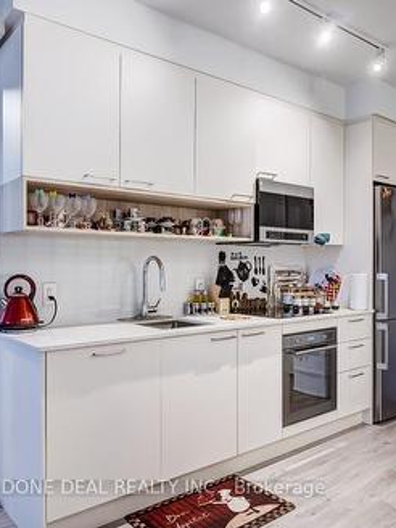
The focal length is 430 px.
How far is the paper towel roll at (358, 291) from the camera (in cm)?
350.2
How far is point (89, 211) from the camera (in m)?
2.486
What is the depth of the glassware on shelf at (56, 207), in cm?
231.8
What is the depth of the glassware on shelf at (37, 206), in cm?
223.8
